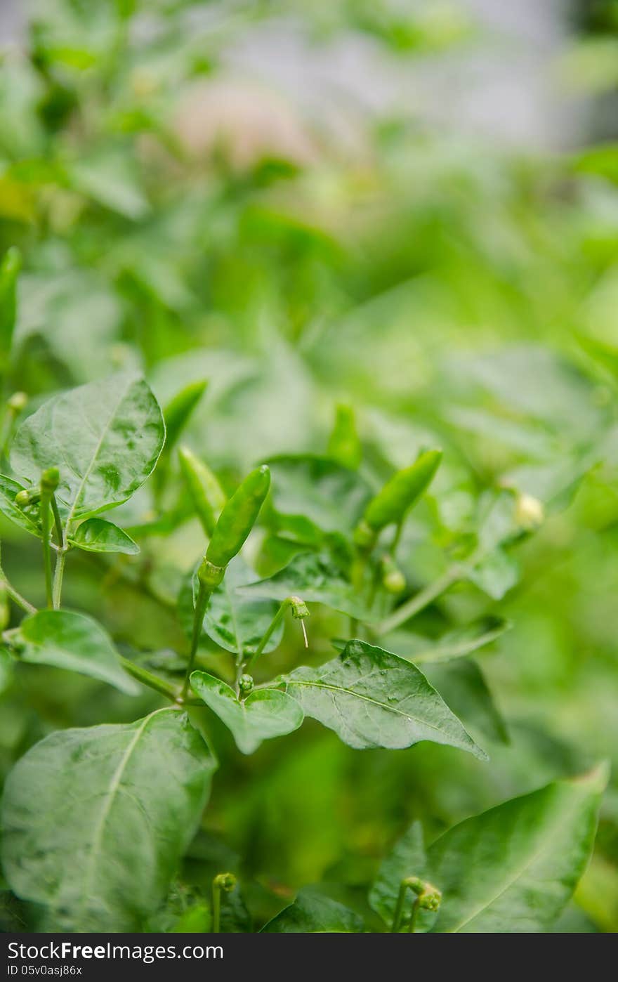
How much is the width of the unripe green chili at (x=226, y=548), in meters? Just the number. -> 0.006
Tell me how long the unripe green chili at (x=226, y=548) is, end to end. (Unit: meters) Just the number. -> 0.047
will need to grip the green leaf at (x=376, y=701), how wide is it
(Unit: meters) Just the number. -> 0.019
